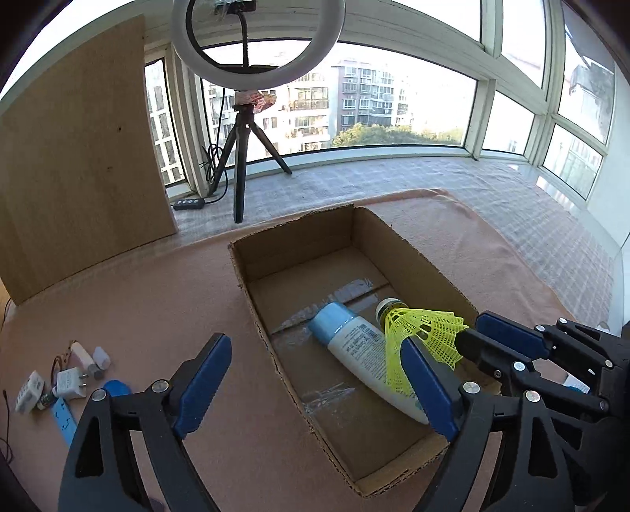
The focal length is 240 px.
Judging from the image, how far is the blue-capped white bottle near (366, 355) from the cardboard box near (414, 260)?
114 mm
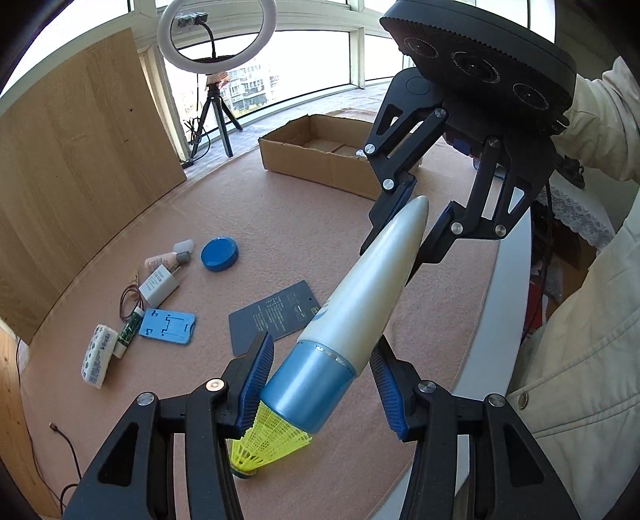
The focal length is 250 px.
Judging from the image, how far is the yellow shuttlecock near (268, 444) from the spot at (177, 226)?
352 mm
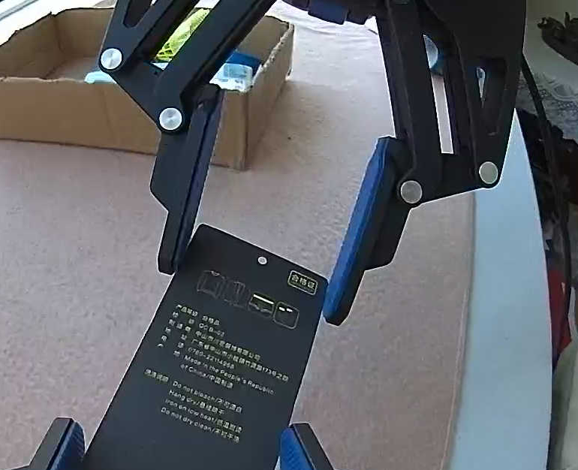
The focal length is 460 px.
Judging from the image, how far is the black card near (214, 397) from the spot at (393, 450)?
118 mm
